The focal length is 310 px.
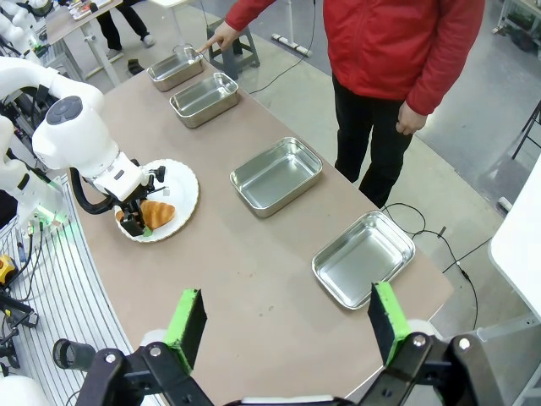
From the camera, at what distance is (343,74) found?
0.88 m

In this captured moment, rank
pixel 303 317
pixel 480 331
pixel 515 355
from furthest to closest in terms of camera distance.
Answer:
pixel 515 355 → pixel 480 331 → pixel 303 317

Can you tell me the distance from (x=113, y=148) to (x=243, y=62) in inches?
86.83

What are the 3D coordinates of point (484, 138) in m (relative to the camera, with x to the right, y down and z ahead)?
(1.538, -0.509, 1.783)

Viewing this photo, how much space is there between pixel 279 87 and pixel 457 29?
1.83 metres

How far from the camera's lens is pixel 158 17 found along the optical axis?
3.17m

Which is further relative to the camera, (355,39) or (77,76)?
(77,76)

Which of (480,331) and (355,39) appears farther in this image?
(480,331)

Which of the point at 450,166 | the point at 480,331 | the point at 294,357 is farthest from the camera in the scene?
the point at 450,166

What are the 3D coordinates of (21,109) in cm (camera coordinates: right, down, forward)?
(-188.5, -75.1, 166.3)

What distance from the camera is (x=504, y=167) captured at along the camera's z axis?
1647 mm

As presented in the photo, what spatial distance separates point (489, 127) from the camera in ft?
5.99

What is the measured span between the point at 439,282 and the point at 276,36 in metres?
2.70

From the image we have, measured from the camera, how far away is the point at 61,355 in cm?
57.6

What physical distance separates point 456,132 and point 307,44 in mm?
1515

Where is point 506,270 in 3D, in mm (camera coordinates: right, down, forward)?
(534, 139, 537)

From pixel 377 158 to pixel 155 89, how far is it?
881mm

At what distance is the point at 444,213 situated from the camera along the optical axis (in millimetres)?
1557

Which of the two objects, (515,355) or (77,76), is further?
(77,76)

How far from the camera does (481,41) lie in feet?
7.94

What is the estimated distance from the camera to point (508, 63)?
87.56 inches

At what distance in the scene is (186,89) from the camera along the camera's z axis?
840 millimetres

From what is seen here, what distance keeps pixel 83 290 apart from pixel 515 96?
3251 millimetres
